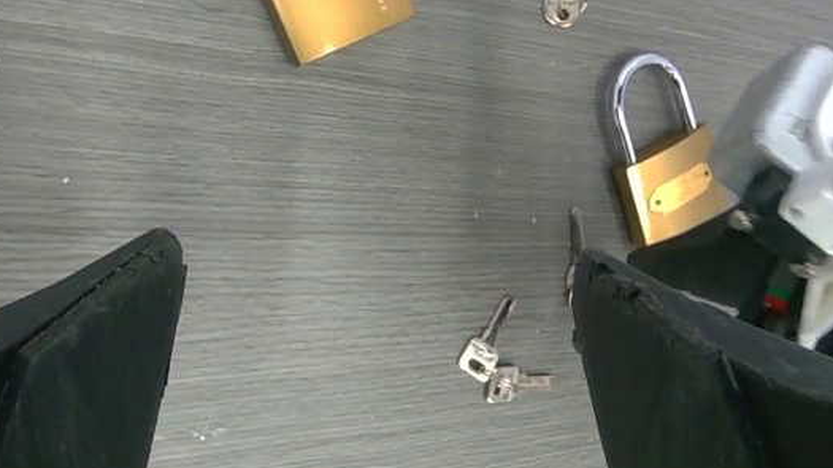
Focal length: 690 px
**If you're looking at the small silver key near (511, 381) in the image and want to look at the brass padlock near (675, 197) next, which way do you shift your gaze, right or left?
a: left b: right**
b

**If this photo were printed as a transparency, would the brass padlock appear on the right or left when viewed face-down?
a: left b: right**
a

